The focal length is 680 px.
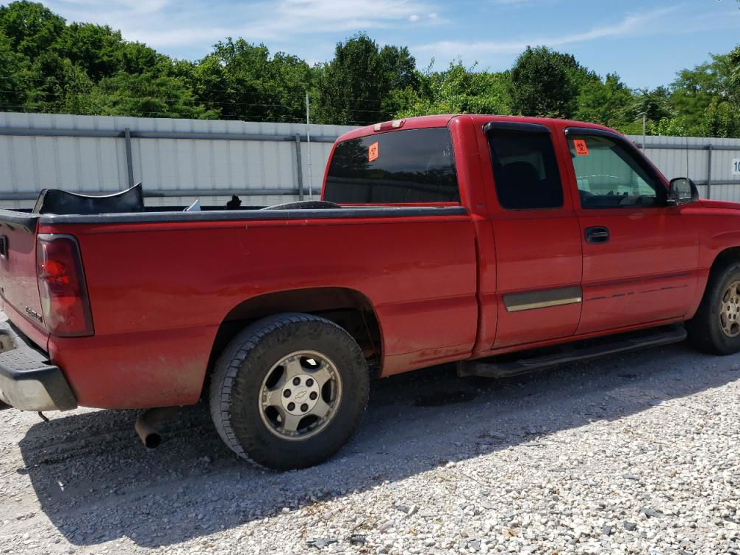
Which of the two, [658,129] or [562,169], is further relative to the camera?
[658,129]

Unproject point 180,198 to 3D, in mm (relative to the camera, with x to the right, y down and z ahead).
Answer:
(-3526, -1473, 12863)

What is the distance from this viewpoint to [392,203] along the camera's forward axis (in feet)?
15.1

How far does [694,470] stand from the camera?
338 centimetres

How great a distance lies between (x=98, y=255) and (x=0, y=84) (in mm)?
37693

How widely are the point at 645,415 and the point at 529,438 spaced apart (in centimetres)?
88

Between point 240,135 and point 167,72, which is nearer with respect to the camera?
point 240,135

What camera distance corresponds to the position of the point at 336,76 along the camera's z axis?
146ft

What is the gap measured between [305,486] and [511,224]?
1965 mm

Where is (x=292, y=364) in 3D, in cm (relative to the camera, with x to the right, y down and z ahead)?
(-39, 45, 349)

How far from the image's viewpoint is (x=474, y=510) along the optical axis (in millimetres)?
3078

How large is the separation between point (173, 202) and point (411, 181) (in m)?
9.47

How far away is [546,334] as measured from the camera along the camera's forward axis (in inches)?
174

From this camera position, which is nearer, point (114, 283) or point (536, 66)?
point (114, 283)

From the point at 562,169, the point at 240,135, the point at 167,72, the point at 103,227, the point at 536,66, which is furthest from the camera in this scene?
the point at 167,72

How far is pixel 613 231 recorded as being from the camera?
4.62 metres

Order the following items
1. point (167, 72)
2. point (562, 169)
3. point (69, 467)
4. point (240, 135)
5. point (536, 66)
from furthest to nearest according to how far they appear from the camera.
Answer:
point (167, 72)
point (536, 66)
point (240, 135)
point (562, 169)
point (69, 467)

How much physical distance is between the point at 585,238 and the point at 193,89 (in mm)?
47775

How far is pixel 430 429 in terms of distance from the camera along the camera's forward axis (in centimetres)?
415

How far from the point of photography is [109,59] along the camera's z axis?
5204cm

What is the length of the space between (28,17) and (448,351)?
6005 cm

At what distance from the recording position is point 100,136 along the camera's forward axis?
39.7 ft

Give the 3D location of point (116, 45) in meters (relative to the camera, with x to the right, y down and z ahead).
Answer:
(-19.85, -18.20, 54.49)
